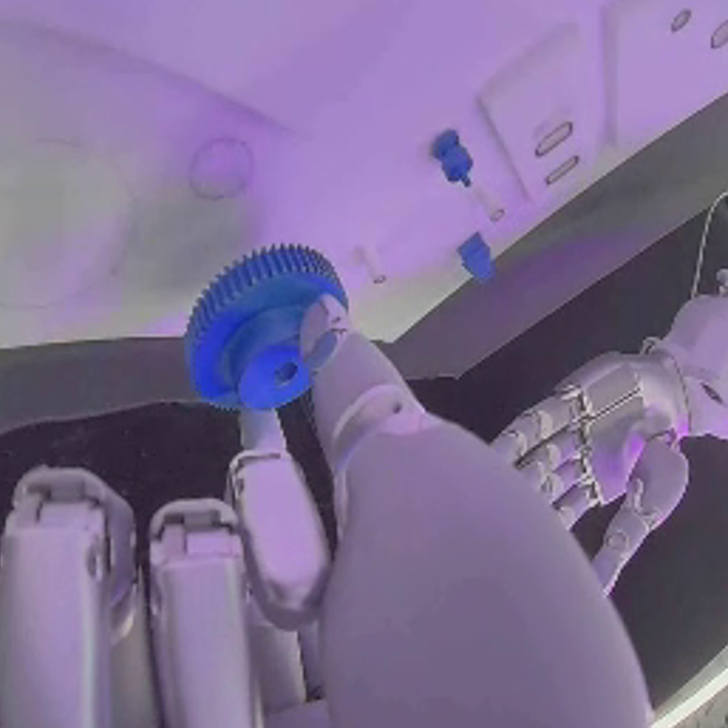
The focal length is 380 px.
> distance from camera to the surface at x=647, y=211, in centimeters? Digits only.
39.8
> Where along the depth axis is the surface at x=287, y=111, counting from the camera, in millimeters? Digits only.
131
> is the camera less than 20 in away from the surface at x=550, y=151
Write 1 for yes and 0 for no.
1
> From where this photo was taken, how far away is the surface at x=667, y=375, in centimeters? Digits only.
23.9
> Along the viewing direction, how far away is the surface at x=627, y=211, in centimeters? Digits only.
37.3
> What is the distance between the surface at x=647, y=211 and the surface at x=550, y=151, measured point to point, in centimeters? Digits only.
30.7
